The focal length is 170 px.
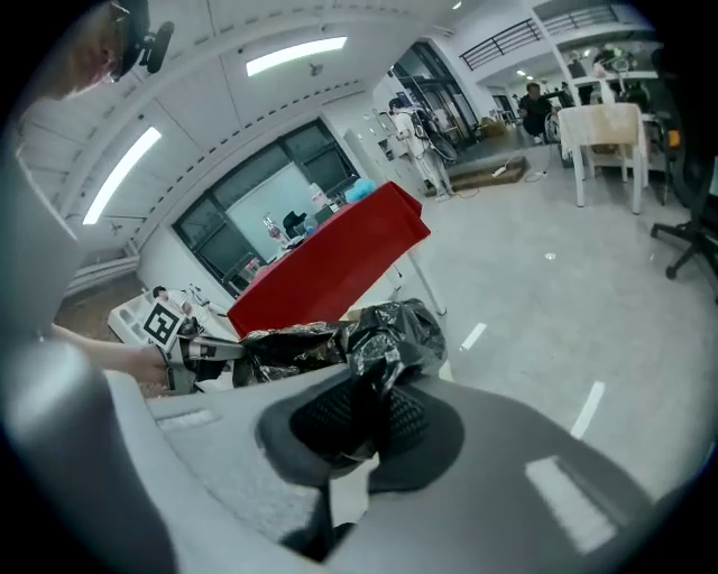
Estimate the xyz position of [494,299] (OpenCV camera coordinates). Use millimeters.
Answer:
(753, 97, 831)

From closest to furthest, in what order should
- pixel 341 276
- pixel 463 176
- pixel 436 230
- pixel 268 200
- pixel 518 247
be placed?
pixel 341 276 < pixel 518 247 < pixel 436 230 < pixel 463 176 < pixel 268 200

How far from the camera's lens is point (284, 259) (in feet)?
1.811

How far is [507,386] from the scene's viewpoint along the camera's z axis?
0.502 m

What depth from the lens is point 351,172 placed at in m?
3.192

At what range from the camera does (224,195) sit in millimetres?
2418

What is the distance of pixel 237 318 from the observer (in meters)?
0.525

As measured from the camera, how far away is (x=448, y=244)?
4.895 feet

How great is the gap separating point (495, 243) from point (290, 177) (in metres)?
3.432

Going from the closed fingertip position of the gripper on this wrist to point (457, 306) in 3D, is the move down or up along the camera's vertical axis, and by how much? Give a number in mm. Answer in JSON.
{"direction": "down", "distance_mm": 92}

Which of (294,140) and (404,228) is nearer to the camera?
(404,228)

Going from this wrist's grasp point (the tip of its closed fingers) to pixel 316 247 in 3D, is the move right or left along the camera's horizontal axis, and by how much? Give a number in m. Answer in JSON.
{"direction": "left", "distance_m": 0.155}

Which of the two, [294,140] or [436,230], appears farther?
[294,140]

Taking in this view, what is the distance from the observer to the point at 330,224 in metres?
0.574

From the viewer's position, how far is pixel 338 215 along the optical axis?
23.28 inches

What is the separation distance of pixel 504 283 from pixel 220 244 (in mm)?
3997

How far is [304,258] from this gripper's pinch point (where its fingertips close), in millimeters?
523

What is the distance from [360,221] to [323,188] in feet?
10.256

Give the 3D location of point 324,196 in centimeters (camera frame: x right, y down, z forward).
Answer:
(-62.7, -141.5, 256.9)

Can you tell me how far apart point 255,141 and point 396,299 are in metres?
3.426

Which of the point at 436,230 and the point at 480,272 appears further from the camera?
the point at 436,230

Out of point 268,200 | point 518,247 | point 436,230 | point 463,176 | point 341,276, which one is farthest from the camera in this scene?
point 268,200

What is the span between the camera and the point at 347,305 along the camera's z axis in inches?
26.29

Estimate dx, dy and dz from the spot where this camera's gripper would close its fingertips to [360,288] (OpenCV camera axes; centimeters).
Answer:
(-0.2, -3.0, 56.5)

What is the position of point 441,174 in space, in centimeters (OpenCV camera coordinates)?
(124.0, -172.4, 228.0)

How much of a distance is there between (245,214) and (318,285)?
3.166 metres

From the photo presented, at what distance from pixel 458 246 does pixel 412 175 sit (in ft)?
7.768
